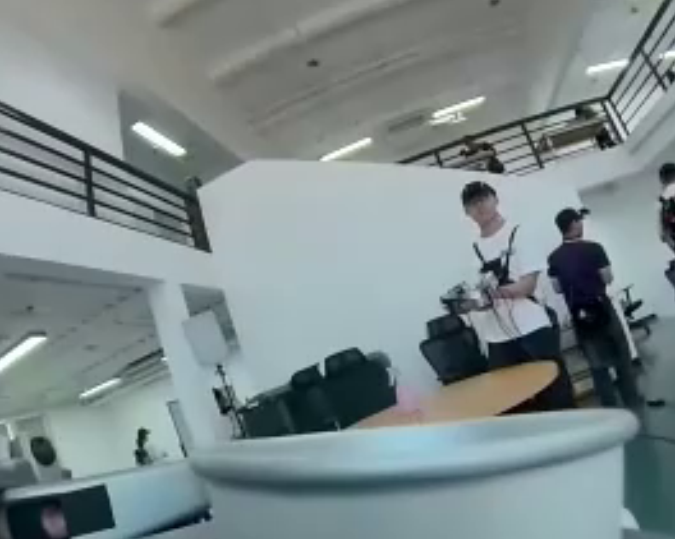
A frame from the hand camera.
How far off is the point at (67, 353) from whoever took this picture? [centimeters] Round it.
534 cm or so.
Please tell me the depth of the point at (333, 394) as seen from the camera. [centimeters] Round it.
292 cm.
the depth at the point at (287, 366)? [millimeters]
About 3929 mm.
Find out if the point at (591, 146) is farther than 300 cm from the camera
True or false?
True
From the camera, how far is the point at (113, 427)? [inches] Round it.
Looks like 303 in.
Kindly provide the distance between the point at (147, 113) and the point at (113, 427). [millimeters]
Estimated: 6289 mm.
